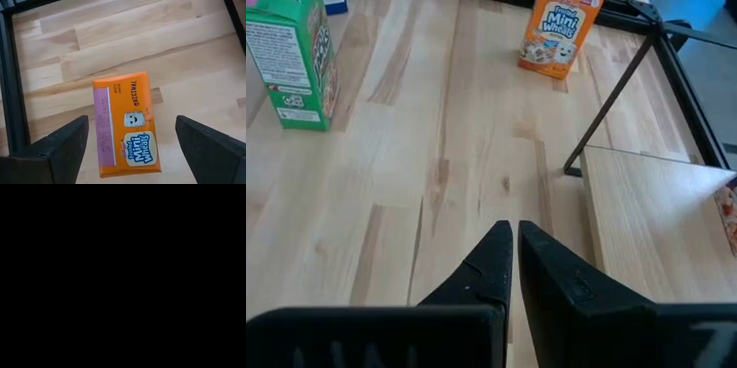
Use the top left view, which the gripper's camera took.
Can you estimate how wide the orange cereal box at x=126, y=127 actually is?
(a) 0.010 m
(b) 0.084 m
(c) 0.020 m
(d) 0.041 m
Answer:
(d)
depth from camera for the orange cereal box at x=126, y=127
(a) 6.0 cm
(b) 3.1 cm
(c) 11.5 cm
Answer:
(c)
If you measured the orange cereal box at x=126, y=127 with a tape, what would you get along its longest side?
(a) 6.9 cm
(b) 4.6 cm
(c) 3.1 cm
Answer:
(a)
